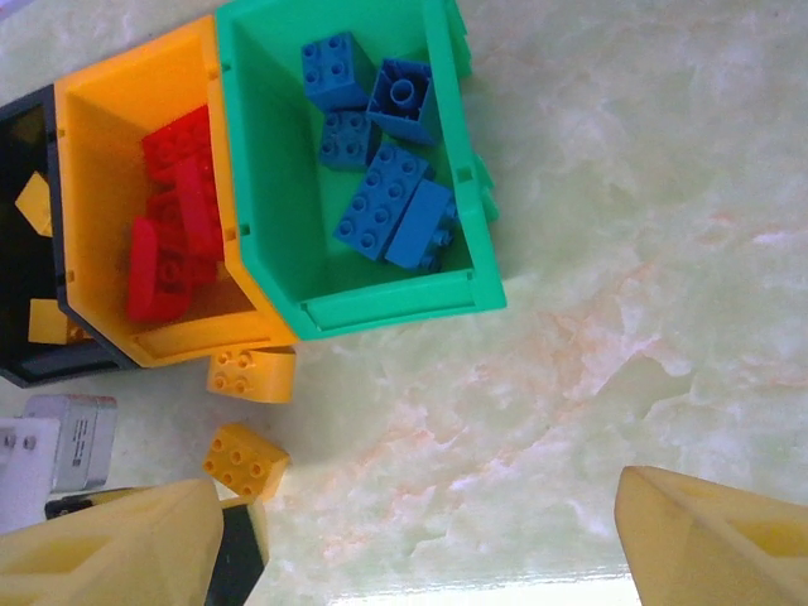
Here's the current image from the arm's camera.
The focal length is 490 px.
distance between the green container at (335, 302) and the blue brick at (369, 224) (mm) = 52
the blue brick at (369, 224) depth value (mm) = 284
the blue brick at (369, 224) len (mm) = 61
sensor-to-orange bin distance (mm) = 304
